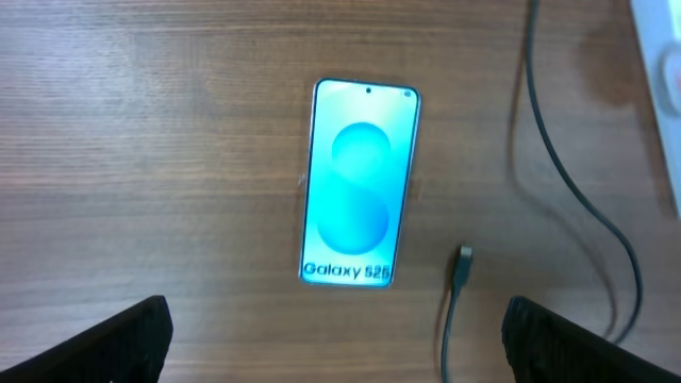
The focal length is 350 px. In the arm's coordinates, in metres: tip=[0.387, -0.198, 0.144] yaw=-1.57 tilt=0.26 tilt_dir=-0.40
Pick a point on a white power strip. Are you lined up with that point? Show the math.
White power strip: at (663, 62)
Going straight down, the gripper lands at: (318, 193)
Offset right in the picture ≈ 0.229 m
Offset up in the picture ≈ 0.090 m
Picture right, in the arm's axes = (cos(yaw), sin(yaw)) = (cos(-1.57), sin(-1.57)) = (0.001, -1.000)
Picture up, in the arm's axes = (-sin(yaw), cos(yaw)) = (1.000, 0.001)
Move = offset right × picture right + offset up × picture up = 0.229 × (0.001, -1.000) + 0.090 × (1.000, 0.001) = (0.090, -0.229) m
Target = tip + move = (0.387, -0.198) + (0.090, -0.229) = (0.477, -0.427) m
Length of the move = √(0.090² + (-0.229)²) = 0.246 m
Lined up (within 0.02 m)? 0.246 ≥ 0.02, so no
